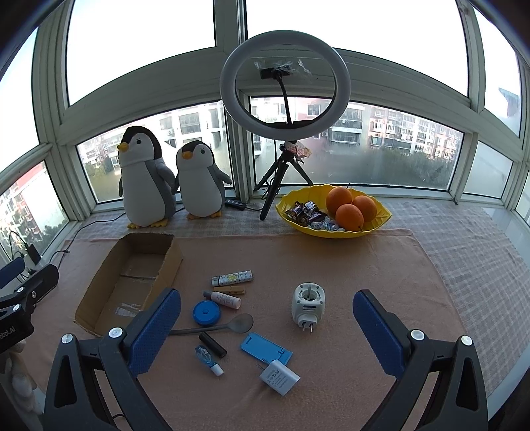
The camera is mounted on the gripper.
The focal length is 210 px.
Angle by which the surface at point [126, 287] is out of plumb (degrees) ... 89
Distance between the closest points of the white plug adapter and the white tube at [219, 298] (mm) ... 88
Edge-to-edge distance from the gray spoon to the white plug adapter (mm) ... 64
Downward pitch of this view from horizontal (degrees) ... 35
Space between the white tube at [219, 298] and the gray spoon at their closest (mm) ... 13
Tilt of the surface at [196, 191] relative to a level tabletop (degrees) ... 83
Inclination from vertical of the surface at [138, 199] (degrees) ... 11
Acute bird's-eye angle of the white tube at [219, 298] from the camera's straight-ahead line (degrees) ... 70
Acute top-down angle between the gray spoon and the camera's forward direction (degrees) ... 87
